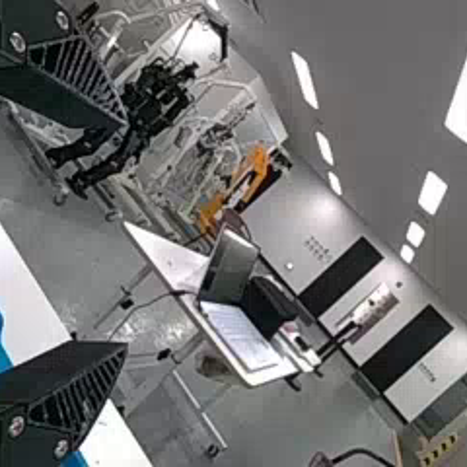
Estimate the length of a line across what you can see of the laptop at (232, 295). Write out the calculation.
Actual size: about 36.9 cm
Edge pixels: (220, 233), (246, 366)
Size in pixels = sqrt((246 - 220)^2 + (366 - 233)^2) = 136 px
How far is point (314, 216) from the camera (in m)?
8.521
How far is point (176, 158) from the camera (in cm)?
515.4
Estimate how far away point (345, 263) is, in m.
8.431
